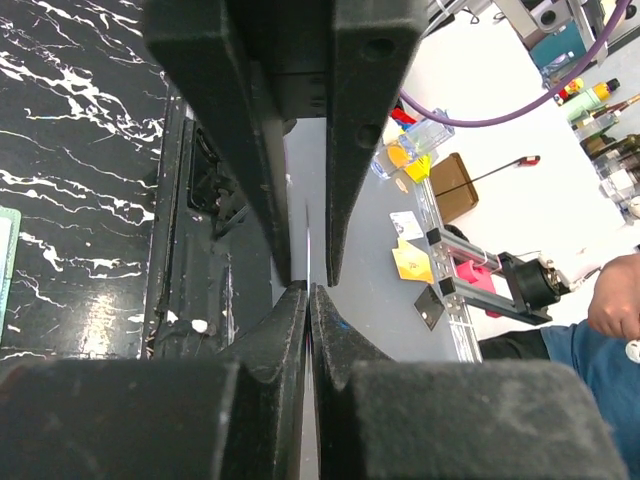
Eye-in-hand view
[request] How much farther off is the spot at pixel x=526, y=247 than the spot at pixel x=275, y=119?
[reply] The spot at pixel x=526, y=247 is 2.04 meters farther back.
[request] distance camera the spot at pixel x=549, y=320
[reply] Depth: 0.94 meters.
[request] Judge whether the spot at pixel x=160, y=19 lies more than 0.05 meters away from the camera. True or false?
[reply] True
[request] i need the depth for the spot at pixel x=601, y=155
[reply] 2.16 meters, roughly.
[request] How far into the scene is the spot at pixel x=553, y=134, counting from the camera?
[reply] The spot at pixel x=553, y=134 sits about 2.21 meters away.
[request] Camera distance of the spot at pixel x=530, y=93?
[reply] The spot at pixel x=530, y=93 sits about 2.30 meters away.
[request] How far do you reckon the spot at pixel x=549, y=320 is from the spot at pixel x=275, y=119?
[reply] Around 1.01 meters, point to point.
